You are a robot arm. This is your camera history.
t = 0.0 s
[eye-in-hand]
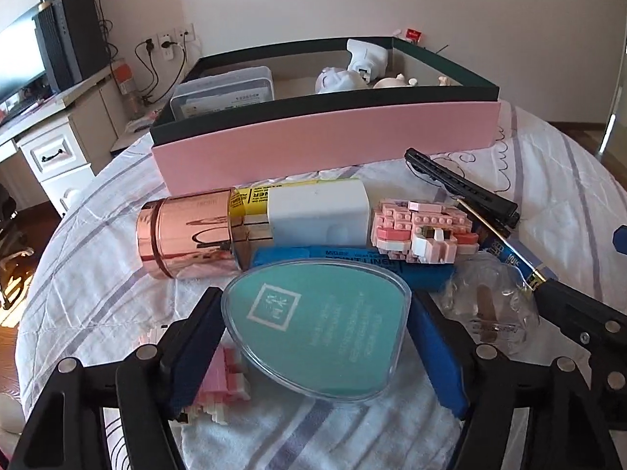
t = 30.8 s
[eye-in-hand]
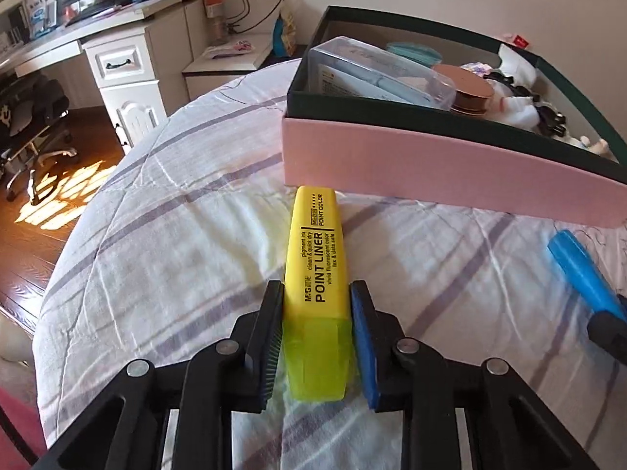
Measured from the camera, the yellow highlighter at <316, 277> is 0.110 m away.
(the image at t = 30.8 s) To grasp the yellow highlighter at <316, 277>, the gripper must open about 0.024 m.
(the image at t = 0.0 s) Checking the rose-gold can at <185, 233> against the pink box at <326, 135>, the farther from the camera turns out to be the pink box.
